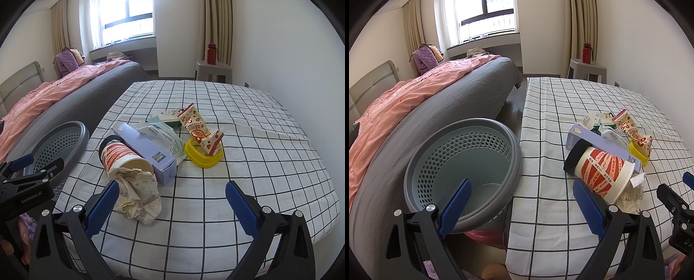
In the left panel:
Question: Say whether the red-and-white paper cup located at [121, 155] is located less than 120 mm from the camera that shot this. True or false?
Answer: False

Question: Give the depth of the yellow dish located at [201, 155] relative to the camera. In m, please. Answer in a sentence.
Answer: Along the camera's viewing axis, the yellow dish located at [201, 155] is 0.227 m out.

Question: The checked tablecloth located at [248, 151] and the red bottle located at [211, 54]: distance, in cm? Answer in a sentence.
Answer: The actual distance between the checked tablecloth located at [248, 151] and the red bottle located at [211, 54] is close to 95.3 cm.

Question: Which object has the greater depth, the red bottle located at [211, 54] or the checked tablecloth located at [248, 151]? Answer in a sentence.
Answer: Comparing how far the red bottle located at [211, 54] and the checked tablecloth located at [248, 151] are from the camera, the farther is the red bottle.

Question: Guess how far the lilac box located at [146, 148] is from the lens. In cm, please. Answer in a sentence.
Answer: The distance from the camera to the lilac box located at [146, 148] is 21.1 cm.

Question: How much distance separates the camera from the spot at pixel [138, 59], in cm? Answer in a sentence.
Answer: The estimated depth of the spot at pixel [138, 59] from the camera is 209.3 cm.

